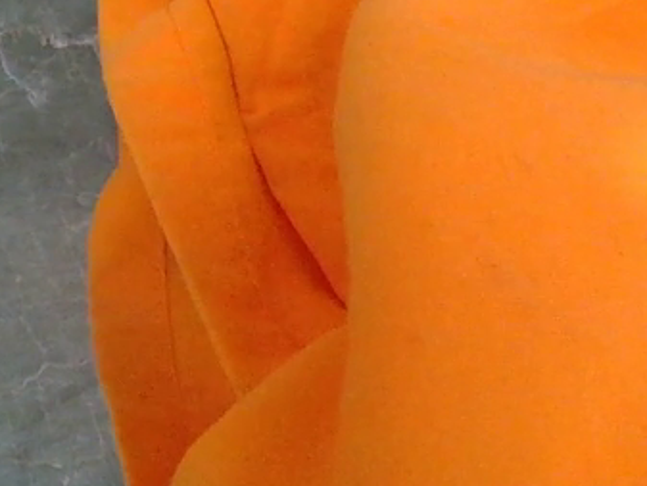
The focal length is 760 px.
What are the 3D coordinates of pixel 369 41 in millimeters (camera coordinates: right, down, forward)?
(9, -41, 159)

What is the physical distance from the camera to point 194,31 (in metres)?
0.226

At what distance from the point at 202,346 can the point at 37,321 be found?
2.09 inches

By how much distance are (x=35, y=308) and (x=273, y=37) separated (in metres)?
0.107

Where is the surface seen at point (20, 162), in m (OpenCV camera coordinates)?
(-0.093, -0.024, 0.235)

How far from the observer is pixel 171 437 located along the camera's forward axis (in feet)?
0.703

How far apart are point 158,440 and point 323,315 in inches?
2.39

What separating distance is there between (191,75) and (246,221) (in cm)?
4.6

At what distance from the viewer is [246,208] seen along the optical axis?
21.5 centimetres

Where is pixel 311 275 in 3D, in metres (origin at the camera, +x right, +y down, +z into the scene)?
(-0.003, 0.009, 0.214)

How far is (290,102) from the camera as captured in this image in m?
0.224

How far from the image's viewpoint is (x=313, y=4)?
0.749ft

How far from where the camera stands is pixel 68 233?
0.233 metres

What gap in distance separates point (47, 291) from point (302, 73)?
100 mm

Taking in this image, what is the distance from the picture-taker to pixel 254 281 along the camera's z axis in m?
0.210

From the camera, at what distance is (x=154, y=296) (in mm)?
222

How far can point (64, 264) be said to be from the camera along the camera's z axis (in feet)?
0.758

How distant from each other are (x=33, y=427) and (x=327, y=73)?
136 millimetres

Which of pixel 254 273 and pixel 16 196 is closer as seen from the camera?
pixel 254 273
